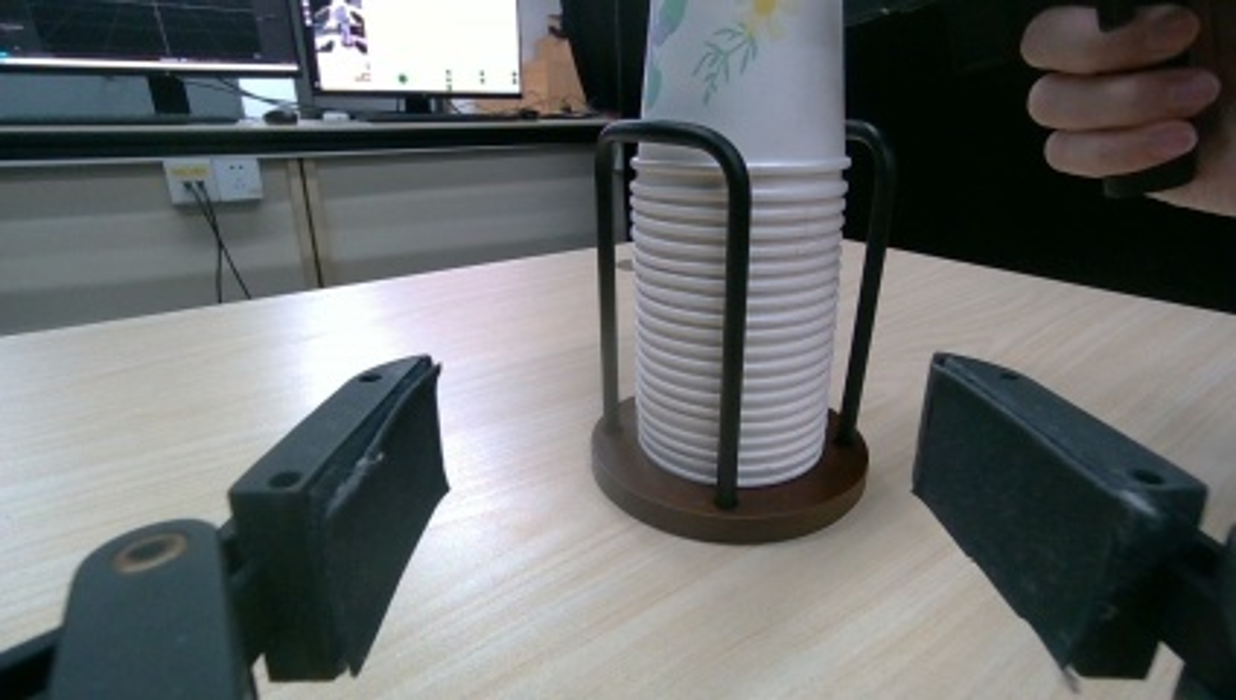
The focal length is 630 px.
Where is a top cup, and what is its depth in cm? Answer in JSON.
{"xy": [744, 68], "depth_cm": 17.7}
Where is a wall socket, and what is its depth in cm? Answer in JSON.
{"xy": [228, 176], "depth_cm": 129.0}
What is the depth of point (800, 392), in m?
0.212
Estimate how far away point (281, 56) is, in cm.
158.1
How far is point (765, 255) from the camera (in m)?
0.190
